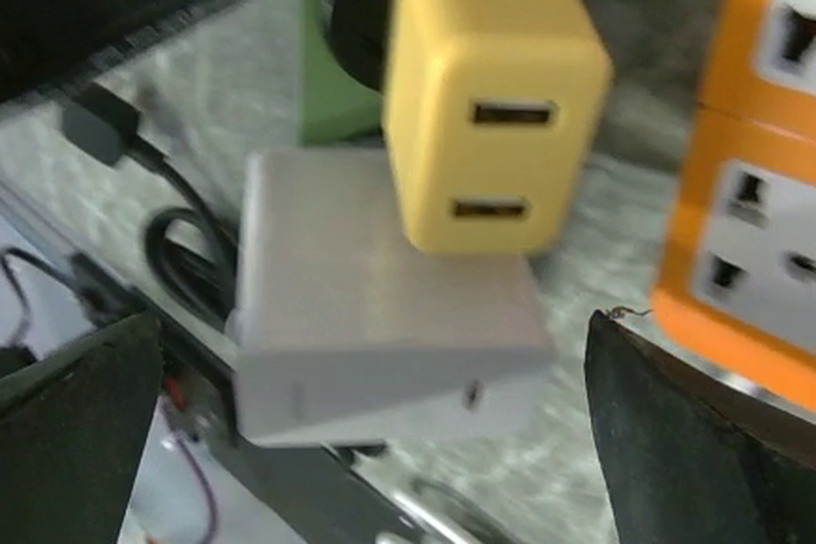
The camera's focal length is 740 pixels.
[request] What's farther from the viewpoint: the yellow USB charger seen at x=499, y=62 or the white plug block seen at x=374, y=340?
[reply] The white plug block.
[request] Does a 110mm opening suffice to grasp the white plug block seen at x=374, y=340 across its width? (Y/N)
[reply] Y.
